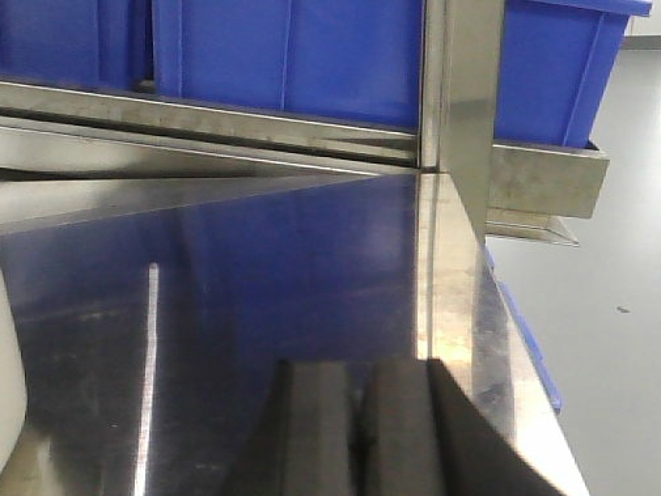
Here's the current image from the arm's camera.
1. Along the viewing direction, how far away is point (547,442)?
A) 3 inches B) 6 inches C) 11 inches
C
2. Along the viewing direction, how far away is point (323,84)?
A) 52 inches B) 112 inches C) 24 inches
C
3. Along the viewing direction, how far away is point (127,128)?
A) 46 inches B) 24 inches
B
